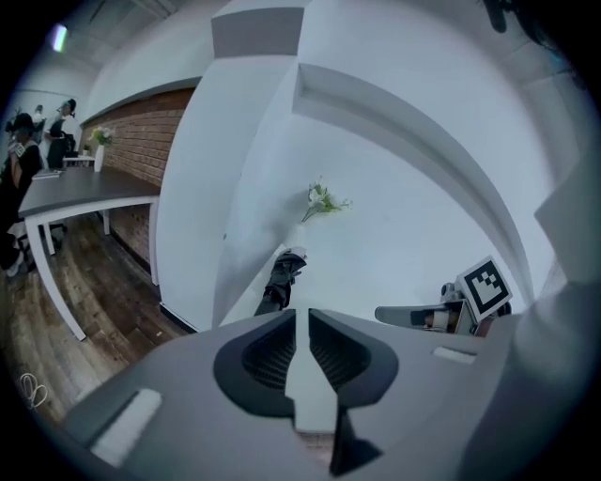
(1) The surface at 199,300 — depth?
Solution: 58 cm
(2) Depth to the surface at 423,167, please.
Solution: 49 cm
(3) Tell me the distance from the viewpoint to the surface at 361,236.
Solution: 61 cm
(4) From where the camera stands, is the surface at 250,227 or the surface at 238,199 closer?
Solution: the surface at 238,199
(5) camera to the surface at 355,274 distance pls
Solution: 65 cm
